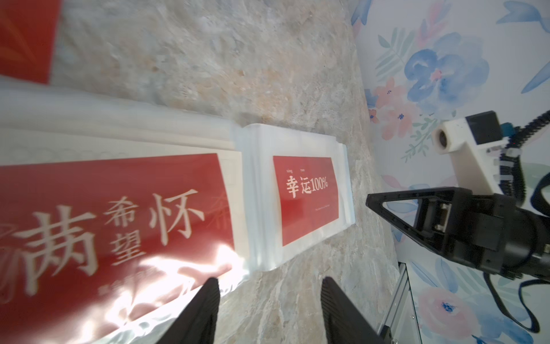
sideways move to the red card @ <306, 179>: right 4.7 cm
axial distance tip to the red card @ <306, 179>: 16.4 cm
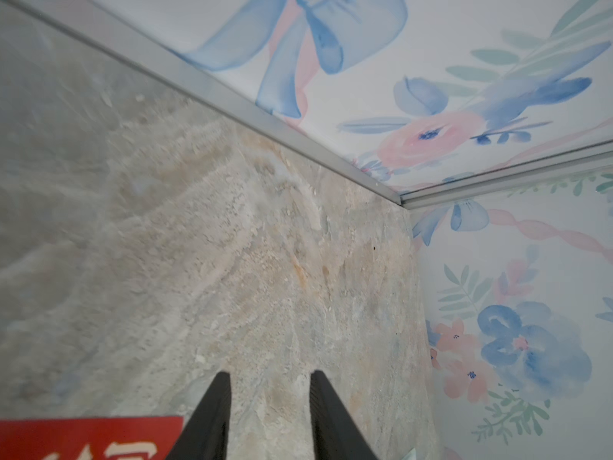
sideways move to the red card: left 5.7 cm
